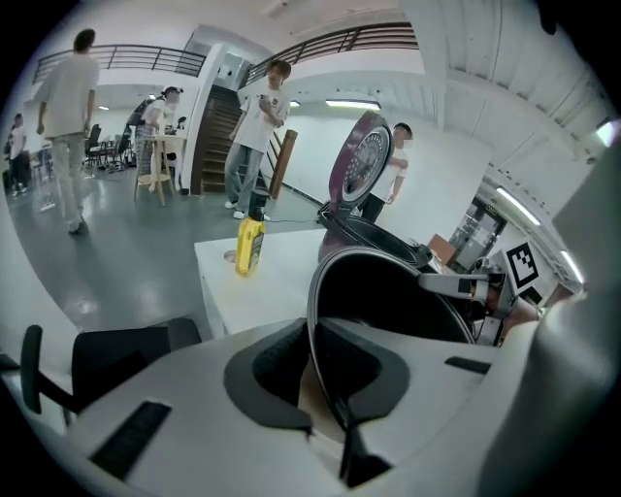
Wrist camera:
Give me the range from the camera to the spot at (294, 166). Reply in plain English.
From the lens, the spot at (294, 166) is about 3.68 meters away.

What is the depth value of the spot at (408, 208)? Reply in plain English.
From the viewpoint of this photo, the spot at (408, 208) is 2.28 meters away.

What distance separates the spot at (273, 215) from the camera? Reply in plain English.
The camera's distance to the spot at (273, 215) comes out to 2.02 meters.

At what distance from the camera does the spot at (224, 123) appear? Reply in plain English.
The spot at (224, 123) is at a depth of 2.43 meters.

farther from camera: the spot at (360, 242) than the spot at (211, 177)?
No.

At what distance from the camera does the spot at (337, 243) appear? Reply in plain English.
From the lens, the spot at (337, 243) is about 0.37 meters away.

